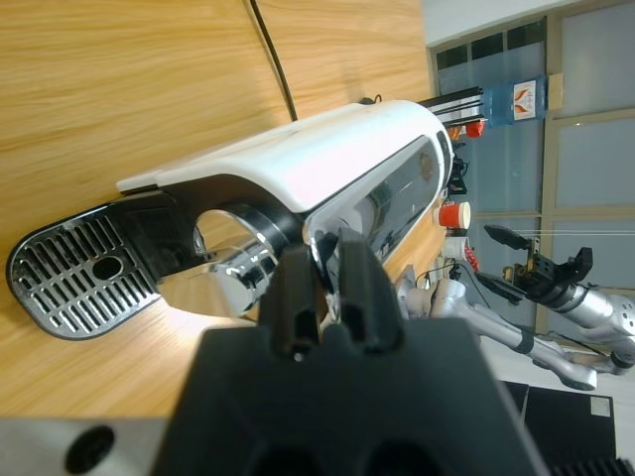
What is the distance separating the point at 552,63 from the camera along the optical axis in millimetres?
1876

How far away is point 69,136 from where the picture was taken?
22.1 cm

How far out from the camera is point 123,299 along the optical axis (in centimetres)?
23.6

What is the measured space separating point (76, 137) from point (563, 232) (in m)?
2.803

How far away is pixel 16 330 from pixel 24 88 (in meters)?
0.170

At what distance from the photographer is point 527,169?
2.186 m

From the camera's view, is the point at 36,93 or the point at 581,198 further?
the point at 581,198

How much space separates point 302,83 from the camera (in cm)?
42.9

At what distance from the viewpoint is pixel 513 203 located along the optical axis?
2.313 meters

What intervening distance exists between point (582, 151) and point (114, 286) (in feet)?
8.850

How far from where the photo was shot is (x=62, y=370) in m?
0.225

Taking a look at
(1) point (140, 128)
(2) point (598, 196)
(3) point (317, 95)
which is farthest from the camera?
(2) point (598, 196)

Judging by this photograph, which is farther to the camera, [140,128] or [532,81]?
[532,81]

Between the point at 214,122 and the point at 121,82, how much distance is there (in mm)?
90

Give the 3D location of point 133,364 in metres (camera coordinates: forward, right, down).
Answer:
(0.267, -0.174, 0.098)

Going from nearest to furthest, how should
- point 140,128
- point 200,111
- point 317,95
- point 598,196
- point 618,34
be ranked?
1. point 140,128
2. point 200,111
3. point 317,95
4. point 618,34
5. point 598,196

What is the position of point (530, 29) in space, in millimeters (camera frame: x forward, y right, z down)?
(1865, 1341, -1484)

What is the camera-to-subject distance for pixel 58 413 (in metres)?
0.222

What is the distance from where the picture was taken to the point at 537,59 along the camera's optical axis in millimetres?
1906

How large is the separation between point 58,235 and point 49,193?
1.57 inches

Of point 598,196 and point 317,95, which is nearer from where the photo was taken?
point 317,95

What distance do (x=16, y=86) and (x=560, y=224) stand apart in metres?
2.818

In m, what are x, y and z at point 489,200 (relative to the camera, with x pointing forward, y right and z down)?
(2.395, 1.345, -0.459)
